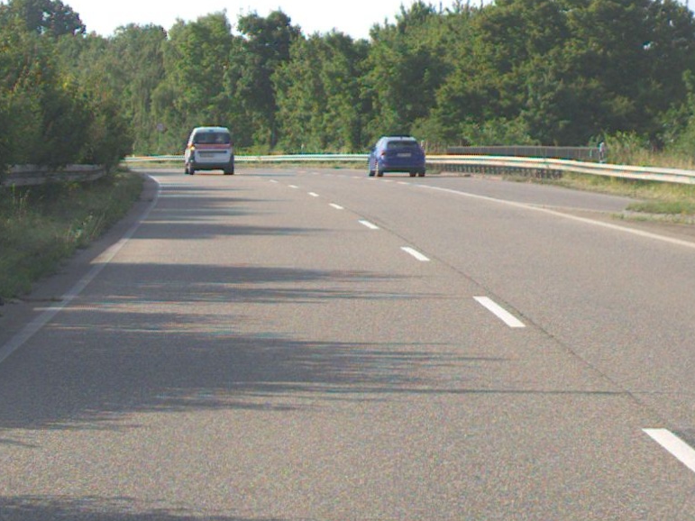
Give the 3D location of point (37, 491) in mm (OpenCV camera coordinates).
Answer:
(-1263, 938, 12622)

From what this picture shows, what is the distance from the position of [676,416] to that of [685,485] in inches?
124

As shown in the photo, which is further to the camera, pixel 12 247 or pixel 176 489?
pixel 12 247

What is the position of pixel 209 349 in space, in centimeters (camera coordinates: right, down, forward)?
(-91, 58, 2029)

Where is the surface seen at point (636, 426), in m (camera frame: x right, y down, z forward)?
(1.43, 0.82, 15.31)

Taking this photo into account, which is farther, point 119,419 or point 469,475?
point 119,419

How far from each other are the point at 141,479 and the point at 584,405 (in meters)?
4.03

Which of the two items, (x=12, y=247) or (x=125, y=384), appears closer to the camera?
(x=125, y=384)

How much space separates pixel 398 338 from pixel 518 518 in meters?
9.60

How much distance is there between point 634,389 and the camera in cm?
1736

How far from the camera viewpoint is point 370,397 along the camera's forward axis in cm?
1680

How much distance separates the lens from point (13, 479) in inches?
512

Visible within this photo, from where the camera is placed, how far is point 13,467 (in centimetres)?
1350

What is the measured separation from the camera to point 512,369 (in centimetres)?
1867

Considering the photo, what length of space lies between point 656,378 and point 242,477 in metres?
5.31

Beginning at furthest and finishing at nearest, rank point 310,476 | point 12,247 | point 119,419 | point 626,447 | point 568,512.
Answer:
point 12,247 > point 119,419 > point 626,447 > point 310,476 > point 568,512

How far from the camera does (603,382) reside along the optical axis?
17942mm

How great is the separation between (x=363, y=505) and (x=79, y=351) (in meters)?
8.30

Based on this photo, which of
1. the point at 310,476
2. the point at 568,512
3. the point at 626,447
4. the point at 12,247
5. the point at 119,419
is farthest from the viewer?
the point at 12,247

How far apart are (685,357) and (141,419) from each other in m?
5.30

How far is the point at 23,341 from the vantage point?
68.5 feet

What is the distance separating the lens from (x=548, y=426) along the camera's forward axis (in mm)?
15291

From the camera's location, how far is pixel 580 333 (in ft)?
72.0
